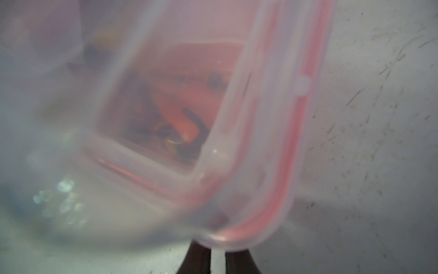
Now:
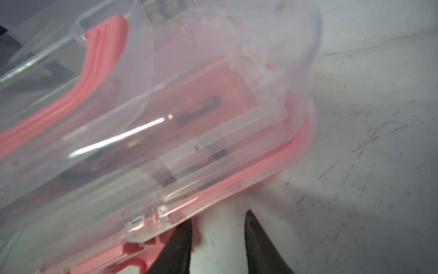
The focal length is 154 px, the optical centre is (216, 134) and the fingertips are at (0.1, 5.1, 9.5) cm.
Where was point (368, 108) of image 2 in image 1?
[390, 29]
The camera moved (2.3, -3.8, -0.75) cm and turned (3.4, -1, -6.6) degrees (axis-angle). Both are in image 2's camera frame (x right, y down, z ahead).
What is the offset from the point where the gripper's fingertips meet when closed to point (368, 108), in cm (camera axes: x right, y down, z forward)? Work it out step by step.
In image 1: (390, 29)
Lens distortion: small, but non-square pixels can throw off triangulation
Depth by eye ≈ 14.9 cm
Right of the camera = (x - centre x) * depth / focal length = (368 - 216) * 14.9 / 154 = 14.7 cm
Down from the camera = (y - centre y) * depth / focal length = (108 - 134) * 14.9 / 154 = -2.5 cm
From the fingertips = (right, down, depth) - fingertips = (14.7, -2.5, 14.9) - (0.1, 5.1, 9.5) = (14.6, -7.6, 5.4) cm
If I closed now, would that point be between the fingertips? no
